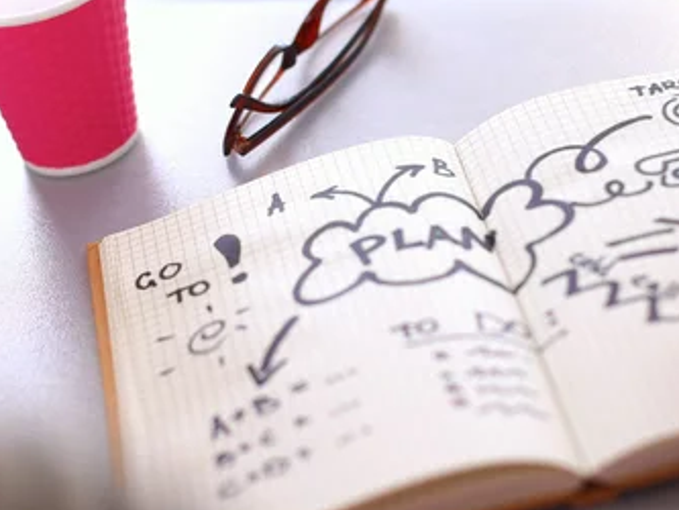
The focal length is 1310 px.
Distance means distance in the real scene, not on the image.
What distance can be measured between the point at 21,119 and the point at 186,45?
152mm

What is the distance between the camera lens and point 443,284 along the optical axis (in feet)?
2.01

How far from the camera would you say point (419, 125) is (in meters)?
0.77

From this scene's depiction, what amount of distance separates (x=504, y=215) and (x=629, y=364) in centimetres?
13

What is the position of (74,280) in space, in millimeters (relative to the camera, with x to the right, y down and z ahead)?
(-143, 14, 713)

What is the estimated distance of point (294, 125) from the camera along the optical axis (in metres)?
0.80

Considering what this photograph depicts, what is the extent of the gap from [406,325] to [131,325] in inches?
5.9

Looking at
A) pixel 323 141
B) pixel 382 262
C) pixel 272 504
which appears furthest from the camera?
pixel 323 141

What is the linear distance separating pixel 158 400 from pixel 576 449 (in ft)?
0.63

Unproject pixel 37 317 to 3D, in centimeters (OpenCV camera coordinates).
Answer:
(-16, 3, 69)

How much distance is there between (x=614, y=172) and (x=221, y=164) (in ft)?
0.79

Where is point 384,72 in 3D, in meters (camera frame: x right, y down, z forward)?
(0.03, -0.11, 0.82)

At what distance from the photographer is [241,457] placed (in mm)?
557

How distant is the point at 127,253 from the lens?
700 mm

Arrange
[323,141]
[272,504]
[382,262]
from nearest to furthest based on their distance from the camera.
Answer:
[272,504]
[382,262]
[323,141]

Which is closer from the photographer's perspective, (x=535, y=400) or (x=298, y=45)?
(x=535, y=400)

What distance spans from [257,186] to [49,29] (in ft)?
0.46

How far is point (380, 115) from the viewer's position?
2.60 ft

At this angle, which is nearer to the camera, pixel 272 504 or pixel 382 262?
pixel 272 504

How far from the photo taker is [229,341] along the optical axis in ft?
2.03

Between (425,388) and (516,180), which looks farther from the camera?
(516,180)

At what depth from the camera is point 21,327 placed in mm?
690

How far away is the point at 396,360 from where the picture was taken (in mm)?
574
